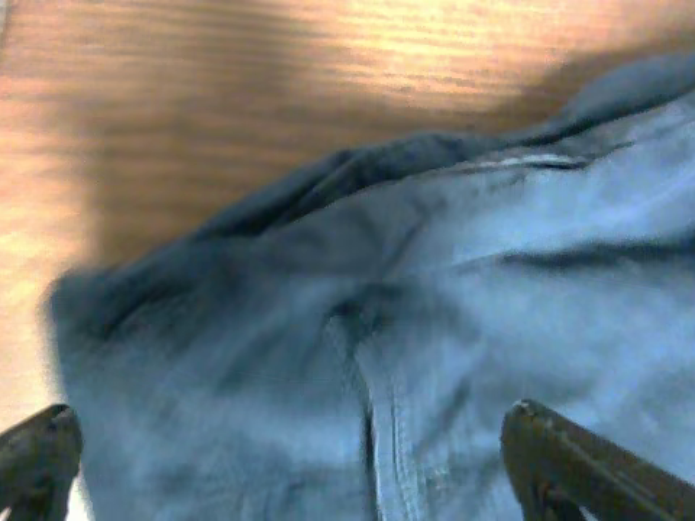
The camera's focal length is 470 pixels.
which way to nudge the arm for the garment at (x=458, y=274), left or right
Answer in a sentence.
I'm going with right.
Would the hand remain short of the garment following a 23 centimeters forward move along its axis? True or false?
False
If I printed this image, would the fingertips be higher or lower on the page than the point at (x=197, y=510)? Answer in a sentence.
The fingertips are higher in the image.
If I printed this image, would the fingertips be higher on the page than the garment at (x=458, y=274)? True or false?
False.
